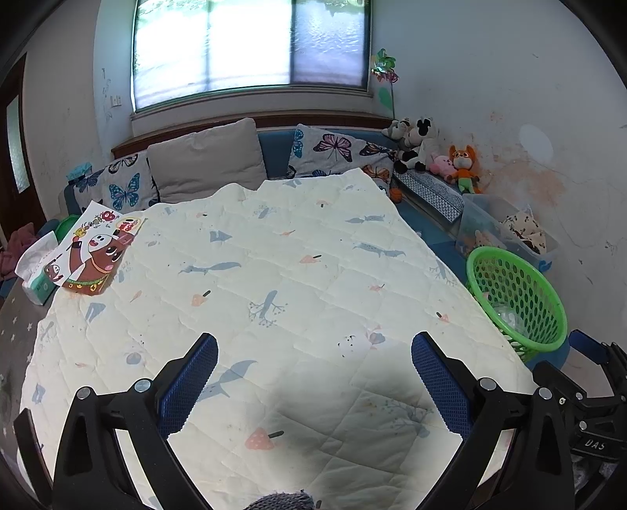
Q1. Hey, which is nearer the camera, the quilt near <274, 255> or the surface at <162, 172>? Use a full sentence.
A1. Depth-wise, of the quilt near <274, 255> and the surface at <162, 172>, the nearer is the quilt near <274, 255>.

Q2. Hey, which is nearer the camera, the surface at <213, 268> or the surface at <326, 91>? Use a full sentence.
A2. Depth-wise, of the surface at <213, 268> and the surface at <326, 91>, the nearer is the surface at <213, 268>.

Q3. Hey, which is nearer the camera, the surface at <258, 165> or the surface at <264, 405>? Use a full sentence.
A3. Depth-wise, of the surface at <258, 165> and the surface at <264, 405>, the nearer is the surface at <264, 405>.

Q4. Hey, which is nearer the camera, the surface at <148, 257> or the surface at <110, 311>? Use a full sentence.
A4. Depth-wise, of the surface at <148, 257> and the surface at <110, 311>, the nearer is the surface at <110, 311>.

